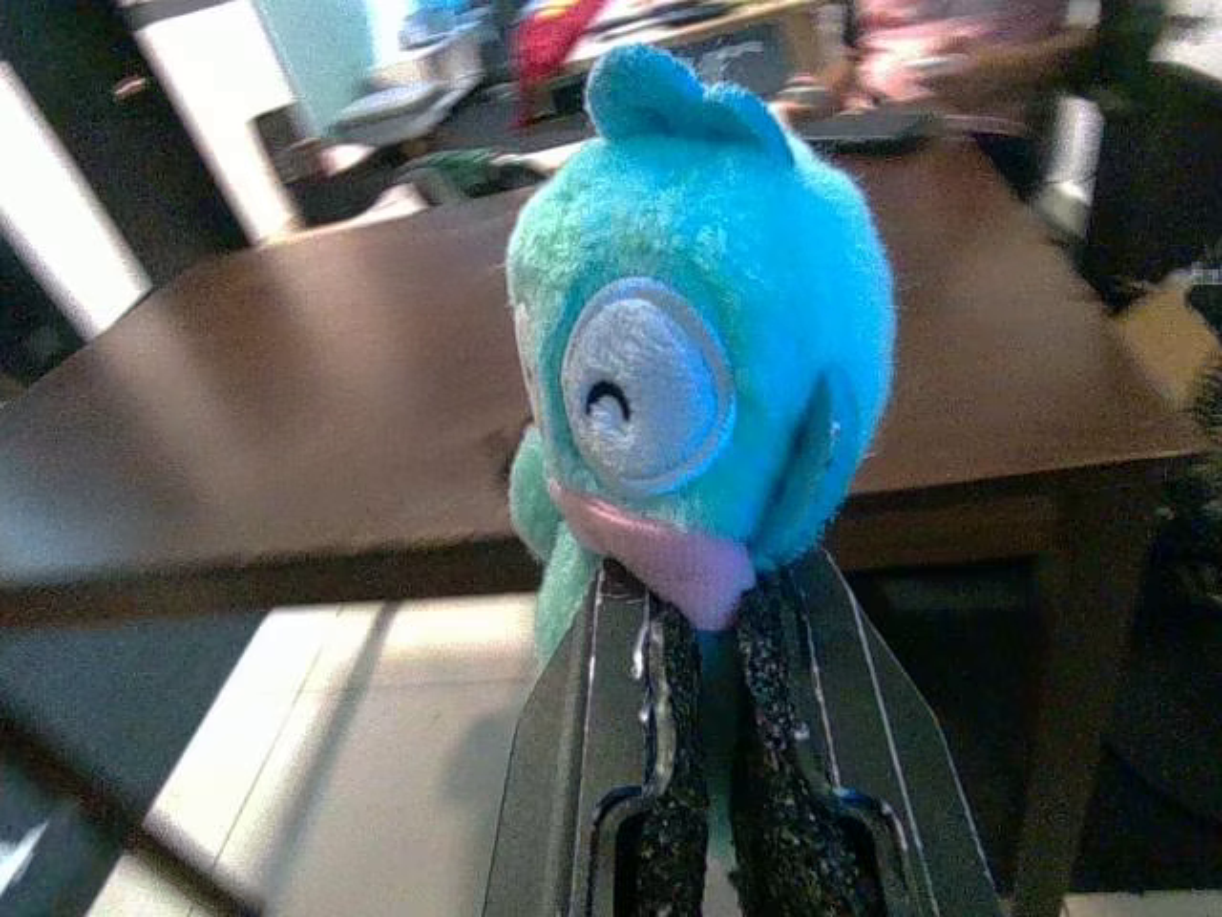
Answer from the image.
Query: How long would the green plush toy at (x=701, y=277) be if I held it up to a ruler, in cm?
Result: 5.7 cm
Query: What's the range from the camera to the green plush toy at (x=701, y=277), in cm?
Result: 7.4 cm
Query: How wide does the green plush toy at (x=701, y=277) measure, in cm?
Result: 4.0 cm
